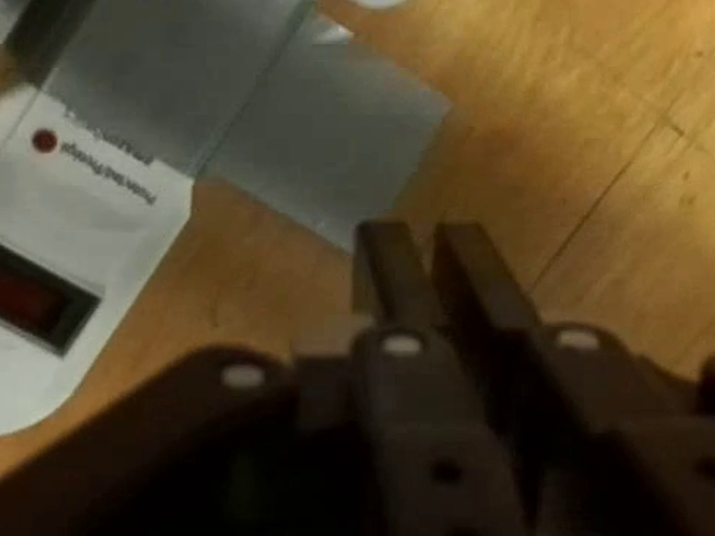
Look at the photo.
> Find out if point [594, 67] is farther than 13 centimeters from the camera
yes
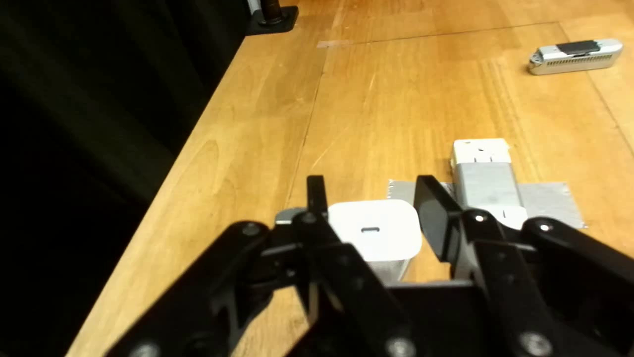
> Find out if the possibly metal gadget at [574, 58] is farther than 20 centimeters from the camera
yes
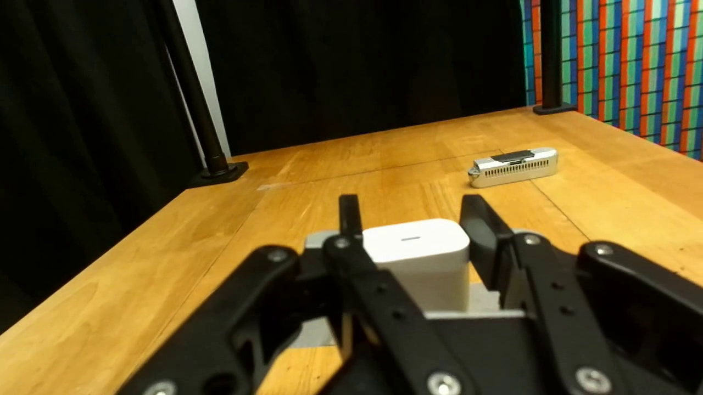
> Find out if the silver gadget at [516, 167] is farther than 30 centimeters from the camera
yes
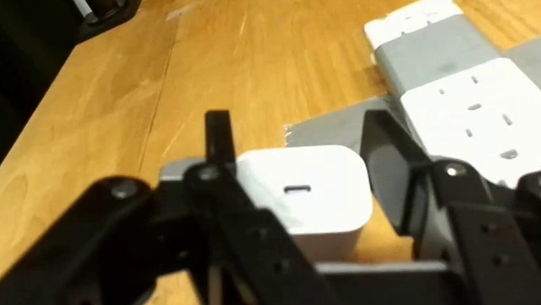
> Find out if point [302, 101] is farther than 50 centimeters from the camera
no
